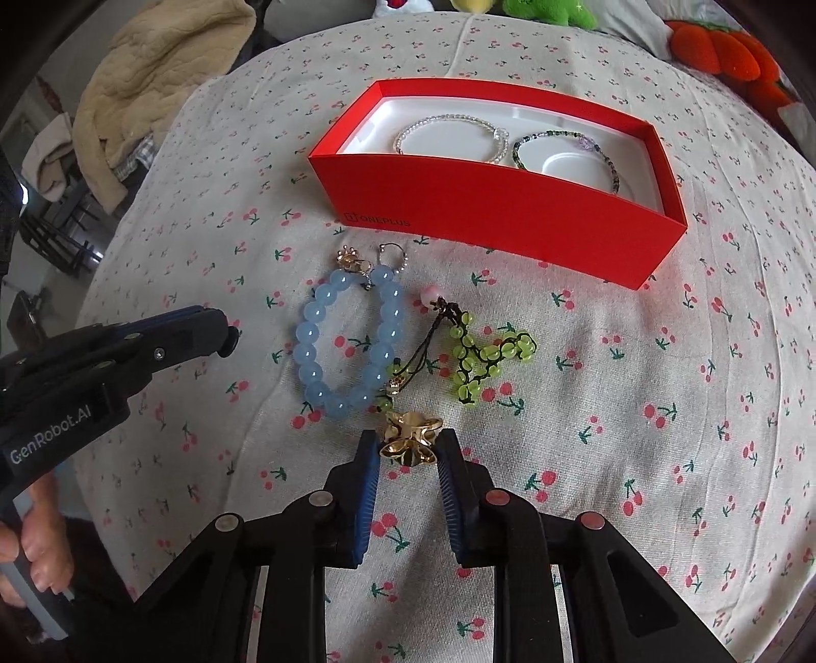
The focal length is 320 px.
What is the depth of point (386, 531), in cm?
11.6
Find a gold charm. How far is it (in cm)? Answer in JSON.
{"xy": [409, 436], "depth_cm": 11.8}
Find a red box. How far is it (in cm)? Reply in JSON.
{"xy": [585, 229], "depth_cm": 11.2}
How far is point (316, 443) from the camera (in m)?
0.133
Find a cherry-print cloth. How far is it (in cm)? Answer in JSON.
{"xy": [661, 408], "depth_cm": 10.8}
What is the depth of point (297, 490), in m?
0.125
